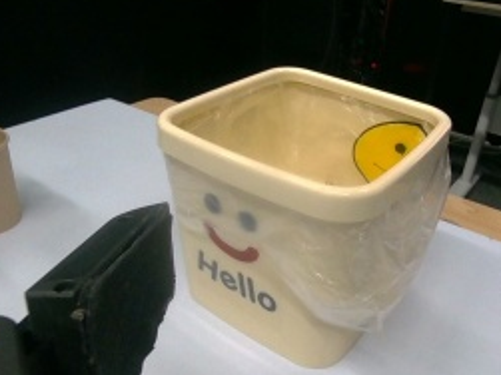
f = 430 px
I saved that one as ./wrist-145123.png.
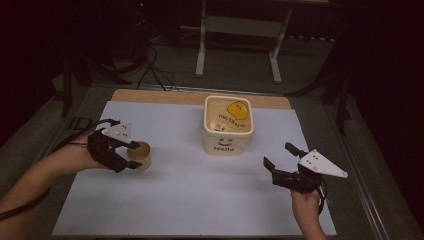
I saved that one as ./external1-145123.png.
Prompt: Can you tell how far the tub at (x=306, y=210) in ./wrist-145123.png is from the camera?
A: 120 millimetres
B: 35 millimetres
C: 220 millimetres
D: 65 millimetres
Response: C: 220 millimetres

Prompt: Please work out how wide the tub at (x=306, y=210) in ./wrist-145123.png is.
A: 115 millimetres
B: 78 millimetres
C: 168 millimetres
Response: C: 168 millimetres

